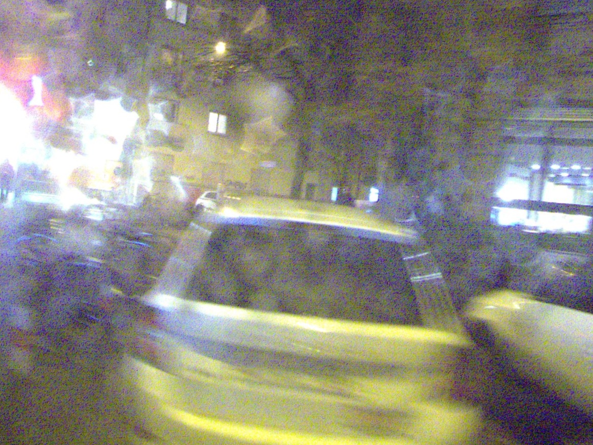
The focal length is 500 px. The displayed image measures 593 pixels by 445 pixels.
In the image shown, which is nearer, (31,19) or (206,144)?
(31,19)

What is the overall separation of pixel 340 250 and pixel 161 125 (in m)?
29.8

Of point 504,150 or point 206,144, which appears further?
point 206,144

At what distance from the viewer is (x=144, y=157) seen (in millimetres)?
30847

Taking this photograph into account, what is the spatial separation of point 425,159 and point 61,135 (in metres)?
23.9

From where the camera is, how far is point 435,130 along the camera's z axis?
279 inches

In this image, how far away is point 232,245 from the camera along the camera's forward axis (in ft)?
8.18

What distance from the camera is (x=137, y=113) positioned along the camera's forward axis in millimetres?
30288

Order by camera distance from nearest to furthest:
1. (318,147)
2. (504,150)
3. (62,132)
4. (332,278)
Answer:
1. (332,278)
2. (504,150)
3. (62,132)
4. (318,147)

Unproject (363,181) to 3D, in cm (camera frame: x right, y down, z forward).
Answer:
(572, -339, 4323)

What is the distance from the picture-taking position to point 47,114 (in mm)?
27056

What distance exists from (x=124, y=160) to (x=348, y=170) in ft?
49.7

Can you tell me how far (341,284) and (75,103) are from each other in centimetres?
203

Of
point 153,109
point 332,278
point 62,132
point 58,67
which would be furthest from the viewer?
point 153,109

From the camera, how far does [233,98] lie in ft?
113

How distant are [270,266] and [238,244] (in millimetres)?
431

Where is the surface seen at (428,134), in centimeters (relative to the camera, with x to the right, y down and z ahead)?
(196, -128, 760)

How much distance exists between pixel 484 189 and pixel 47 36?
9.72 metres

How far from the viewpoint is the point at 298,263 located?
2.49 m

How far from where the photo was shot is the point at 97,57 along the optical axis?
293 centimetres

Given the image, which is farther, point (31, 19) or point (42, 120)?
point (42, 120)

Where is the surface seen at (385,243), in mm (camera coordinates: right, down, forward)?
(427, 97, 2475)

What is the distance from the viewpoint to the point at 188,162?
32.8 m
